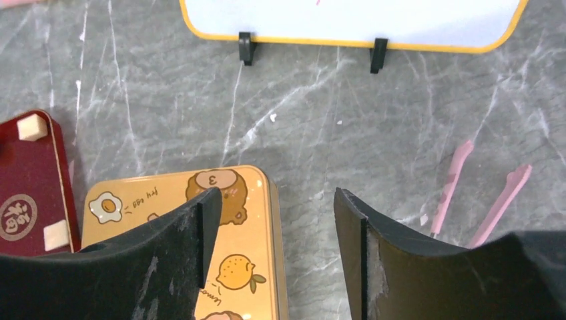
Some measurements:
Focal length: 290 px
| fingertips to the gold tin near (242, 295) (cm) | 14 |
